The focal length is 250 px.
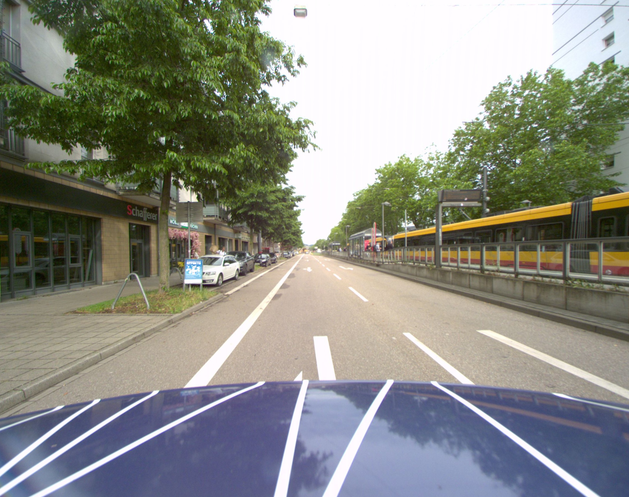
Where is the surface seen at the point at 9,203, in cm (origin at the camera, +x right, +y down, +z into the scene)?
(-923, -136, 727)

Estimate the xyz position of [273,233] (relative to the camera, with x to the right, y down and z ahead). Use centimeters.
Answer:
(-653, -234, 3842)

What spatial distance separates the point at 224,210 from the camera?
23042mm

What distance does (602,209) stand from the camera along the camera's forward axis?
990cm

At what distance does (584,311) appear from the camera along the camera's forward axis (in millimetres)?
4903

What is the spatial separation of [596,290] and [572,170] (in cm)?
2816

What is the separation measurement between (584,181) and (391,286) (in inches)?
1166

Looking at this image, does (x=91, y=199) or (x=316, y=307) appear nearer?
(x=316, y=307)

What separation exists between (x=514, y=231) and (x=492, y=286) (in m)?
12.6

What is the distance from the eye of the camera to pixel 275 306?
7.83m

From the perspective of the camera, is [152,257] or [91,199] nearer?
[91,199]

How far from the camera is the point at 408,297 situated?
8412 mm

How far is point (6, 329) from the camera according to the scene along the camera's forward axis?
5.09 m

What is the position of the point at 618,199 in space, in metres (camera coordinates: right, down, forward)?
(10.87, -1.75, 9.41)

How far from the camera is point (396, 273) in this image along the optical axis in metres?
14.9

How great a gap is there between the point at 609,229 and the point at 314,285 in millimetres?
11688

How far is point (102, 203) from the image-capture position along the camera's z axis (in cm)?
1045

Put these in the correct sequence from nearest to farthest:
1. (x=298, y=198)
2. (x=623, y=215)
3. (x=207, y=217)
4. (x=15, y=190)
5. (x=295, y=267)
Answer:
1. (x=15, y=190)
2. (x=623, y=215)
3. (x=207, y=217)
4. (x=298, y=198)
5. (x=295, y=267)

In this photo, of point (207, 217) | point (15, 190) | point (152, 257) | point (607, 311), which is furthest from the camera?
point (207, 217)

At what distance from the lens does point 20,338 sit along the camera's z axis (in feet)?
15.0

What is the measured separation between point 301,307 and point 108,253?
967 cm

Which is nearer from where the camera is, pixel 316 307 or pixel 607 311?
pixel 607 311

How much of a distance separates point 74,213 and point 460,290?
14.6m
